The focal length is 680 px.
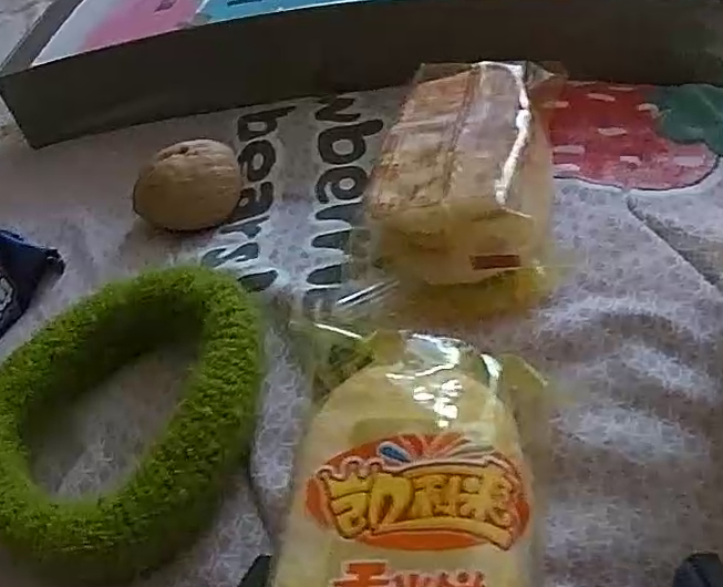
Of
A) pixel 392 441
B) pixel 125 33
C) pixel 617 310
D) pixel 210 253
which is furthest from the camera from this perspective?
pixel 125 33

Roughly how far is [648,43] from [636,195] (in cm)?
7.2

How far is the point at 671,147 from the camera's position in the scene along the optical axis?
0.187 m

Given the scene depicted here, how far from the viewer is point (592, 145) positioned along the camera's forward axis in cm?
19.3

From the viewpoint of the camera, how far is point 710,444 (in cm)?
11.9

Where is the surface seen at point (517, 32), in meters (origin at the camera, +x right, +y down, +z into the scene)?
(0.049, -0.090, 0.216)

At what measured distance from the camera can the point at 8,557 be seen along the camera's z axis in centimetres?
13.5

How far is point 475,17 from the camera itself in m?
0.214

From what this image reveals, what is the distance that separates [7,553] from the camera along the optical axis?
0.136 metres

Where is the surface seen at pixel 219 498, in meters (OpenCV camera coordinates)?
(-0.030, 0.041, 0.134)

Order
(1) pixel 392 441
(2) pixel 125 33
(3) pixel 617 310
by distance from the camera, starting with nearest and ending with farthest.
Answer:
(1) pixel 392 441, (3) pixel 617 310, (2) pixel 125 33

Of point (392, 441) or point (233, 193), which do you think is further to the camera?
point (233, 193)

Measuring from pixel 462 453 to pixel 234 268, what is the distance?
0.096 metres

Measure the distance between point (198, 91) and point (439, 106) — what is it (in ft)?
0.366

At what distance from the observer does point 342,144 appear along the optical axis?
22.1cm

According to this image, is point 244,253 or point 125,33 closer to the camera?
point 244,253

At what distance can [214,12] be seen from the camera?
11.74 inches

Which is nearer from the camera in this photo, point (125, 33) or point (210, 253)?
point (210, 253)

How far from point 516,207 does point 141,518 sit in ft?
0.332

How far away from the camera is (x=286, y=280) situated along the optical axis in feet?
0.566

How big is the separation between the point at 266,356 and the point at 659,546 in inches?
3.48

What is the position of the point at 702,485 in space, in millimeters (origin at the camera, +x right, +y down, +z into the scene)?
(65, 36, 114)

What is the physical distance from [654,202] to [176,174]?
5.41 inches
